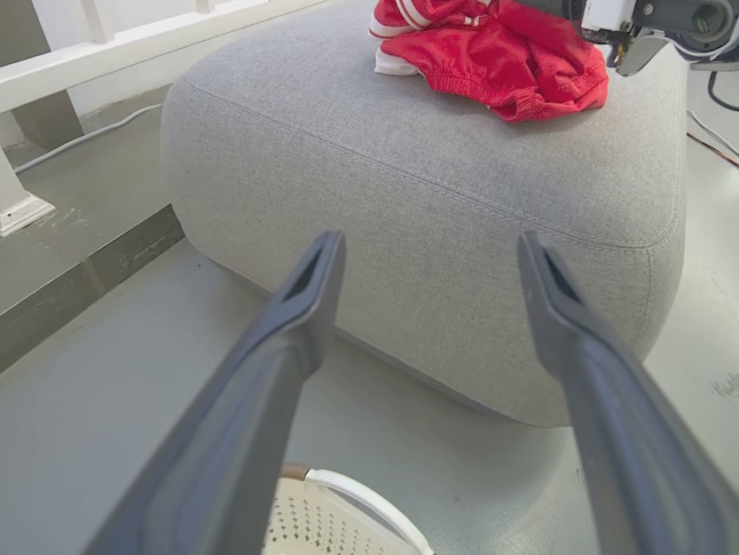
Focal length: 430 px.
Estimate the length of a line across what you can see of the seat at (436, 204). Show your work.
Physical span ≈ 50.8 cm
Edge pixels: (162, 146), (683, 257)
Apparent span = √((683 − 162)² + (257 − 146)²) = 533 px
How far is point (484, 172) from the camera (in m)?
0.351
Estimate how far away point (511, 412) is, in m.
0.423
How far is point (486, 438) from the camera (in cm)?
52.0
